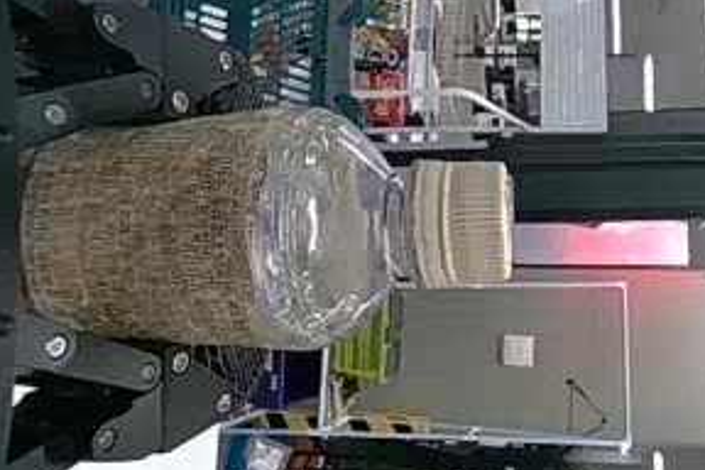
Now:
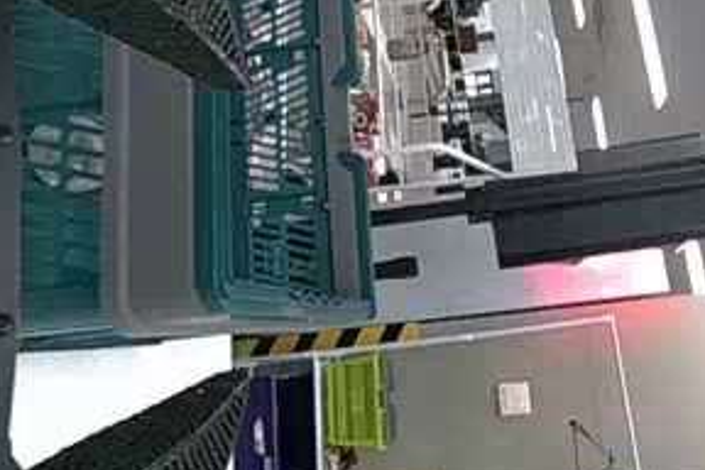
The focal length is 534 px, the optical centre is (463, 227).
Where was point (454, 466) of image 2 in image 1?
[452, 406]
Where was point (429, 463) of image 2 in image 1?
[428, 400]
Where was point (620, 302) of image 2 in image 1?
[639, 270]
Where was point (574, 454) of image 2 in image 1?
[567, 410]
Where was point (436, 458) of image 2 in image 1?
[436, 397]
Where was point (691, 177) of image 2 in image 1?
out of view
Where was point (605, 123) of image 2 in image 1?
[654, 83]
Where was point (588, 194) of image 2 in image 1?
[615, 158]
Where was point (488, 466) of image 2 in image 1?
[483, 410]
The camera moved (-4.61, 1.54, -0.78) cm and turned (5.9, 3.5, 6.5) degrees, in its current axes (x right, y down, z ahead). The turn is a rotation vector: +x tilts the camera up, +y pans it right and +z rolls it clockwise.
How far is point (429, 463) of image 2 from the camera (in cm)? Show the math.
In image 1: (428, 400)
Lens distortion: small
Without the rotation = (428, 400) rotated by (-5.9, -3.5, -6.5) degrees = (417, 469)
Shift in x = 417 - 429 = -12 px
Pixels from centre = 417 - 463 = -46 px
Depth = (focal length * move right - pixels from centre * move ahead) / shift = (534 * (-4.61) - (-46) * (-0.78)) / (-12) = (-2461.74 - 35.88) / (-12) = -2497.62 / (-12) = 208.1 cm
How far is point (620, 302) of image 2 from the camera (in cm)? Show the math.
In image 1: (639, 270)
Lens distortion: small
Without the rotation = (639, 270) rotated by (-5.9, -3.5, -6.5) degrees = (612, 306)
Shift in x = 612 - 620 = -8 px, too small to triangulate
Estimated depth ≈ 222.6 cm
